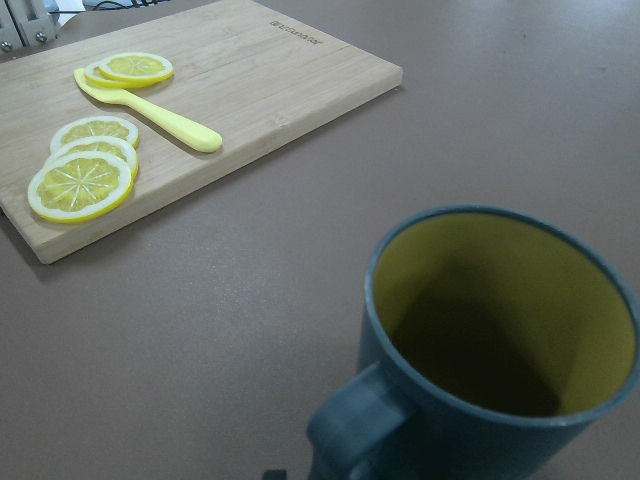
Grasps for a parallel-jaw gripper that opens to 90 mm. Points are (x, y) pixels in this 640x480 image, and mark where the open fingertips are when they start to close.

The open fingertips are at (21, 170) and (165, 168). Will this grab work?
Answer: Yes

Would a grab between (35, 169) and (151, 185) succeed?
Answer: Yes

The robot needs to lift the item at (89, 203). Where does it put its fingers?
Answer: [[23, 181], [154, 181]]

